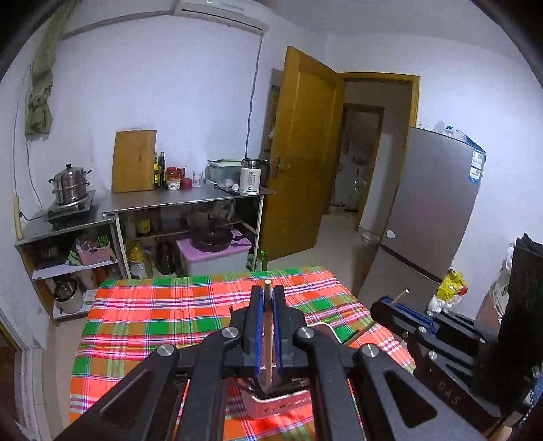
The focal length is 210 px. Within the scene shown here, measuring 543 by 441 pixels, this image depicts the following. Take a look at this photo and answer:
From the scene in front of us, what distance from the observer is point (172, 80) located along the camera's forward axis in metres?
1.08

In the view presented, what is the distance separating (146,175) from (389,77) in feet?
7.07

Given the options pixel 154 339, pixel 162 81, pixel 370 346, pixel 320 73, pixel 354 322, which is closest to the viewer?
pixel 370 346

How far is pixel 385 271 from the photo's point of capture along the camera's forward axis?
1.17 metres

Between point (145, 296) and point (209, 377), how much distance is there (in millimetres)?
534

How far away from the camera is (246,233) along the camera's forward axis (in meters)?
1.72

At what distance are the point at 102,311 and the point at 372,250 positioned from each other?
279.2 centimetres

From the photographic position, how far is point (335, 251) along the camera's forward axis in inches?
93.85

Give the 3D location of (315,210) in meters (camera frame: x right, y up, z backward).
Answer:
(0.478, 0.282, -2.129)

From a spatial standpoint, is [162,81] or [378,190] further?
[378,190]

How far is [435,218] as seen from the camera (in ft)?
2.86

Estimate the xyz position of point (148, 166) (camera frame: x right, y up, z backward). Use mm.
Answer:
(-848, 496, -1231)

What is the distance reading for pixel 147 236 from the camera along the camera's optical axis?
133.5 cm

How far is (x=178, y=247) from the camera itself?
4.795 ft

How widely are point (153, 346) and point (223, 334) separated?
15.30 inches

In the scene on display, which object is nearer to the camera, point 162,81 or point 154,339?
point 154,339

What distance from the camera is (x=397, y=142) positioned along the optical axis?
88.97 inches

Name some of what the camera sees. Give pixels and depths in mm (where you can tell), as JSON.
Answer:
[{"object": "wooden chopstick", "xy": [268, 339]}, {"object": "pale utensil holder", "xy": [272, 405], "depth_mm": 241}]
